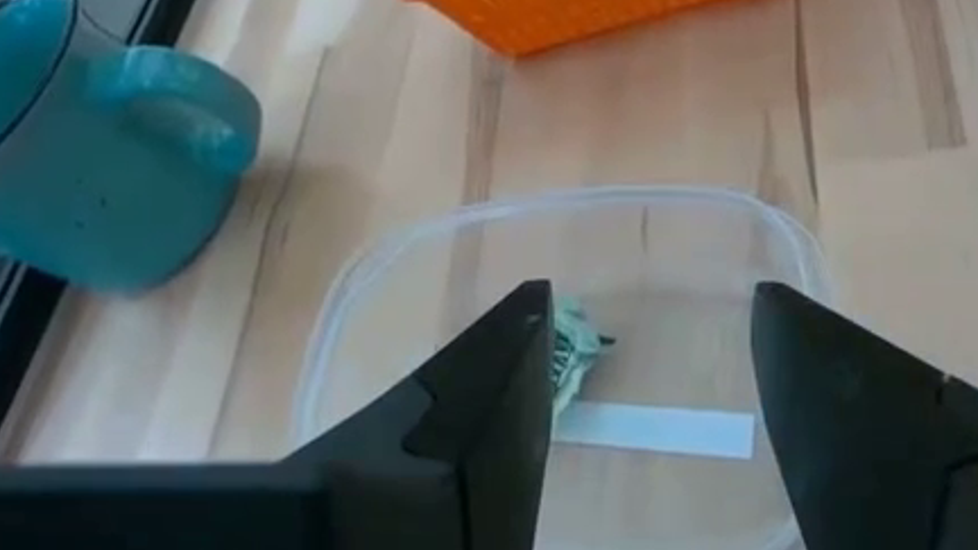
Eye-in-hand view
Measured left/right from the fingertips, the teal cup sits 20.5 centimeters to the left.
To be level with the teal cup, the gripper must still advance 16.3 centimeters.
